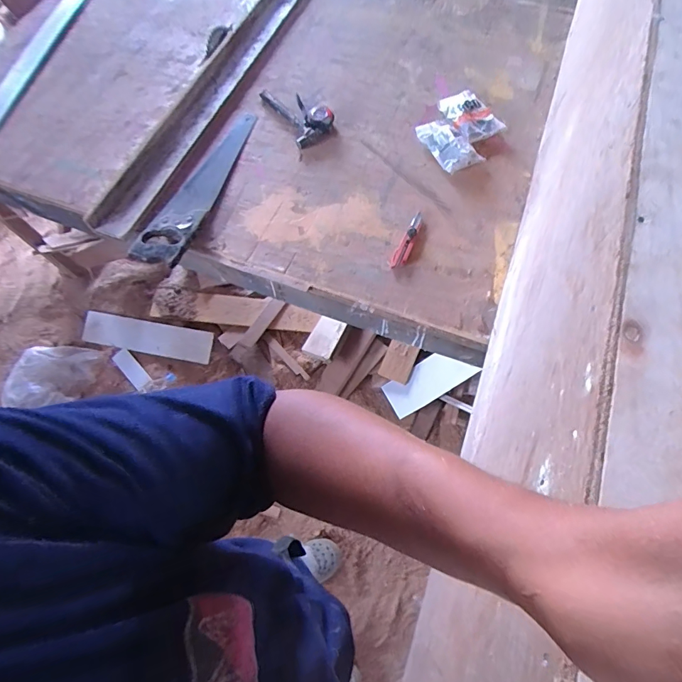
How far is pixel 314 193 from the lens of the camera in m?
1.035

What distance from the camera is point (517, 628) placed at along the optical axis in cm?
31.4

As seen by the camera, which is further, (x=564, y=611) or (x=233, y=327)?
(x=233, y=327)

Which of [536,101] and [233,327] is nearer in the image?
[536,101]

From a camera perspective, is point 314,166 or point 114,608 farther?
point 314,166

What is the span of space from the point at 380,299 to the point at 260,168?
0.506 meters

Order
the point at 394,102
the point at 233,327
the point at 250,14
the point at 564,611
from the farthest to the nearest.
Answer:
the point at 233,327, the point at 250,14, the point at 394,102, the point at 564,611

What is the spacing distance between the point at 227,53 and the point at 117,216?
68.3 centimetres

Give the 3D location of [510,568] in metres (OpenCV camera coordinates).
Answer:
(0.061, 0.082, 0.149)

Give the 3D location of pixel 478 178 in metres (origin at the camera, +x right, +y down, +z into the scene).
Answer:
(0.358, -0.423, 1.079)

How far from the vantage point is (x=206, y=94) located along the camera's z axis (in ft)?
3.921

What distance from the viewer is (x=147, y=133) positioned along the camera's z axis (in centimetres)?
118.3

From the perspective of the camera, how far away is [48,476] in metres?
0.217

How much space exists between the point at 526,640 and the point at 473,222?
83.9 cm

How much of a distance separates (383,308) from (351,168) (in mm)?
410

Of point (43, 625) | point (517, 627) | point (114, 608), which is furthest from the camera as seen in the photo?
point (517, 627)

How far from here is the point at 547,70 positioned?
49.13 inches

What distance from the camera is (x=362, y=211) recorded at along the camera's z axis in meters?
1.001

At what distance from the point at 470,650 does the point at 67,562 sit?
372 millimetres

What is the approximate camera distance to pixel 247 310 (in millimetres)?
1755

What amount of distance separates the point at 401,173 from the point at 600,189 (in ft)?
2.208

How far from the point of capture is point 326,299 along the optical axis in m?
0.944

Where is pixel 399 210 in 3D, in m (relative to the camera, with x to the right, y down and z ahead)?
(0.141, -0.317, 1.002)
